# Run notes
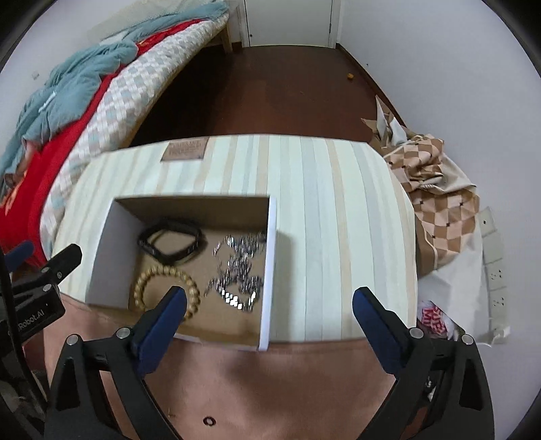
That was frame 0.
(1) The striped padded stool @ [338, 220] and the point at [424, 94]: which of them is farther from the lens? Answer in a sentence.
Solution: Out of the striped padded stool @ [338, 220] and the point at [424, 94], the one further from the camera is the point at [424, 94].
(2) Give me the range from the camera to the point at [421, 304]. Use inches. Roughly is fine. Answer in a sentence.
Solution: From the look of it, the point at [421, 304] is 19 inches from the camera.
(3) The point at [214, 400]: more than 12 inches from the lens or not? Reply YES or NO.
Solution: NO.
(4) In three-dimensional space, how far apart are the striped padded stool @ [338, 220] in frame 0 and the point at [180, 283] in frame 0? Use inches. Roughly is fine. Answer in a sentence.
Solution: The 3D distance between the striped padded stool @ [338, 220] in frame 0 and the point at [180, 283] in frame 0 comes to 8 inches.
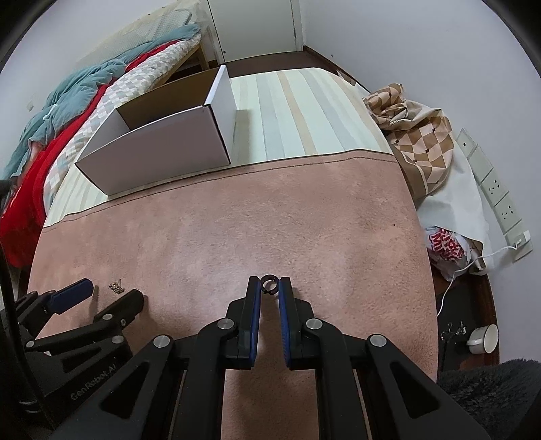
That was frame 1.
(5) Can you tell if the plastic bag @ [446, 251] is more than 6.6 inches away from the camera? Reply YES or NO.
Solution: YES.
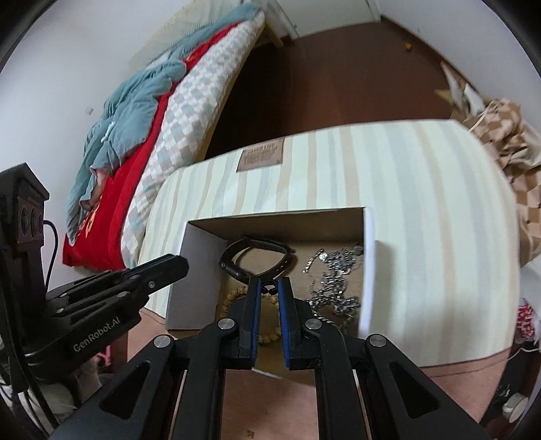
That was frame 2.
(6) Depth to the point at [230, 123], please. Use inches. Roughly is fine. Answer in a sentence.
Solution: The range from the camera to the point at [230, 123] is 48 inches.
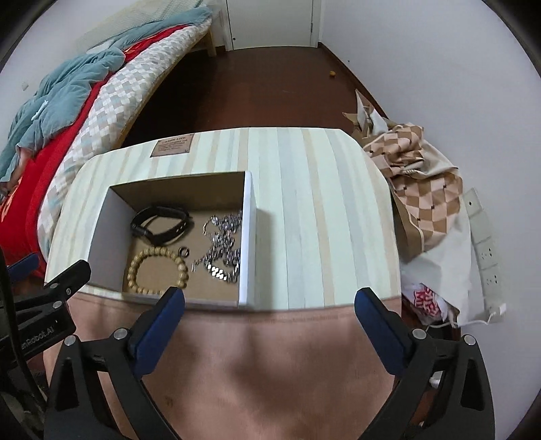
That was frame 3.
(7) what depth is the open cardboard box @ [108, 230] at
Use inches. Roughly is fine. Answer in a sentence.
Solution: The open cardboard box @ [108, 230] has a depth from the camera of 8 inches.
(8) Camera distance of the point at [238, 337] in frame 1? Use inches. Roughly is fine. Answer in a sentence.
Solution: The estimated depth of the point at [238, 337] in frame 1 from the camera is 3 inches.
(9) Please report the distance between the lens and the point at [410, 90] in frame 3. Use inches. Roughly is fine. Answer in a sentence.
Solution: The distance between the lens and the point at [410, 90] in frame 3 is 24 inches.
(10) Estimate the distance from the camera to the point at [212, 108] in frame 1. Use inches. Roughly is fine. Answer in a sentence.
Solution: From the look of it, the point at [212, 108] in frame 1 is 6 inches from the camera.
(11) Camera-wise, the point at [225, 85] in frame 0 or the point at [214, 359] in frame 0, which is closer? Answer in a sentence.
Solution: Comparing the point at [225, 85] in frame 0 and the point at [214, 359] in frame 0, the smaller distance from the camera belongs to the point at [214, 359] in frame 0.
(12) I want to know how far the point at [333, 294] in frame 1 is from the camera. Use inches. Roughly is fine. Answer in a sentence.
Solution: Looking through the camera, the point at [333, 294] in frame 1 is about 5 inches away.
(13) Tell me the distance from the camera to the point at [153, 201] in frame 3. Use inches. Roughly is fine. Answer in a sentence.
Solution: In camera coordinates, the point at [153, 201] in frame 3 has a depth of 9 inches.
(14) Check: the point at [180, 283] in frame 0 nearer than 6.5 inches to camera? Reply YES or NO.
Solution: NO.
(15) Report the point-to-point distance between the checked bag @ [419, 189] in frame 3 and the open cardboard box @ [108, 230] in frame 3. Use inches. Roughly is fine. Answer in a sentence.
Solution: The straight-line distance between the checked bag @ [419, 189] in frame 3 and the open cardboard box @ [108, 230] in frame 3 is 30 inches.
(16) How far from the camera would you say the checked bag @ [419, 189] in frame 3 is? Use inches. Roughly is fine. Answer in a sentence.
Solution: Along the camera's viewing axis, the checked bag @ [419, 189] in frame 3 is 21 inches out.
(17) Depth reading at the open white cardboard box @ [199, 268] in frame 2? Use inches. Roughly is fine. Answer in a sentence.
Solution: Along the camera's viewing axis, the open white cardboard box @ [199, 268] in frame 2 is 9 inches out.
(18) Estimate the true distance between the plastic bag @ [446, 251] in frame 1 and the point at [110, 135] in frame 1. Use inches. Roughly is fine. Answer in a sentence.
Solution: The estimated distance from the point at [110, 135] in frame 1 to the plastic bag @ [446, 251] in frame 1 is 28 inches.
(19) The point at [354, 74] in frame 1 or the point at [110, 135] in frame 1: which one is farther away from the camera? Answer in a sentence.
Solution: Between the point at [354, 74] in frame 1 and the point at [110, 135] in frame 1, the one lying at greater depth is the point at [354, 74] in frame 1.
